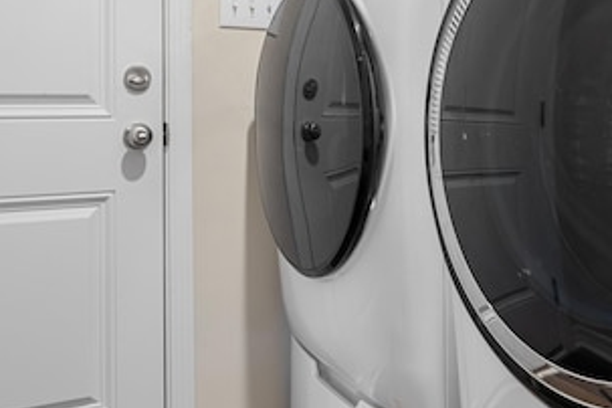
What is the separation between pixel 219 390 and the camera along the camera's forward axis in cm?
163

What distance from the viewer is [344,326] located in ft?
3.77

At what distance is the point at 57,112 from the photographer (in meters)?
1.44

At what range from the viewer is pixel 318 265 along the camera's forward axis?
1.17 metres

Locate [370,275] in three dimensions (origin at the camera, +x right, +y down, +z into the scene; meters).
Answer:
(0.10, 0.11, 1.04)

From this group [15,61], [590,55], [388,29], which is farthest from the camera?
[15,61]

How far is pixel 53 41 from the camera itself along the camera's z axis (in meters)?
1.42

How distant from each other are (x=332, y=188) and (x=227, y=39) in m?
0.63

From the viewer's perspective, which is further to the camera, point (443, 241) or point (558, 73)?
point (443, 241)

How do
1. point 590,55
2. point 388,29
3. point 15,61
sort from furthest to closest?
point 15,61 → point 388,29 → point 590,55

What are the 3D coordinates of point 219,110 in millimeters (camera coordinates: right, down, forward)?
(-198, -222, 1552)

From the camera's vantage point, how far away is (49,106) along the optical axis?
56.7 inches

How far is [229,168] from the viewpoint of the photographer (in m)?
1.58

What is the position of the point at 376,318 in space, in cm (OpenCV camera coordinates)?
(11, 17, 104)

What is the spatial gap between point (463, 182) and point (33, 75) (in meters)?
1.04

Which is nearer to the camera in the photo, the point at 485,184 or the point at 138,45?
the point at 485,184

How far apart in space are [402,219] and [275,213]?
16.6 inches

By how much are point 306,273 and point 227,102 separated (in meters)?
0.52

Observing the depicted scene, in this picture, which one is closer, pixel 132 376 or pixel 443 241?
pixel 443 241

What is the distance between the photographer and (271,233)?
148 centimetres

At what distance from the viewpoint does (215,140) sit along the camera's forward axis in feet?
5.11

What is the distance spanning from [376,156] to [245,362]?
84 cm

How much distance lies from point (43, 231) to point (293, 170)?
596mm
